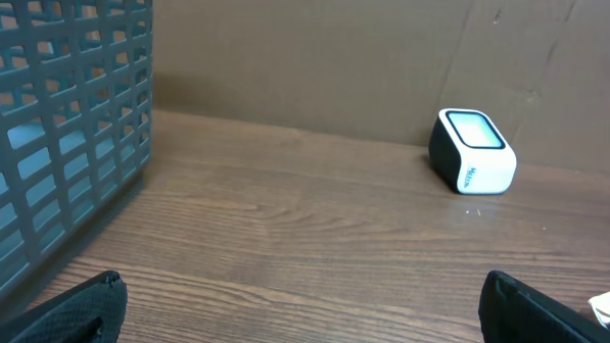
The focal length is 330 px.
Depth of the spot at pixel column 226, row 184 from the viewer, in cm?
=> 44.2 centimetres.
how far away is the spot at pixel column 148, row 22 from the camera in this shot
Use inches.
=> 13.2 inches.
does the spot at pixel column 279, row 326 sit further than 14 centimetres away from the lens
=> Yes.
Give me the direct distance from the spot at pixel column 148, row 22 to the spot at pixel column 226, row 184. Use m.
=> 0.208 metres.
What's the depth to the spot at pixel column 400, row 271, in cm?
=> 33.8 centimetres.
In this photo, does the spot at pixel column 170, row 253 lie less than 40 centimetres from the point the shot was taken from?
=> Yes.
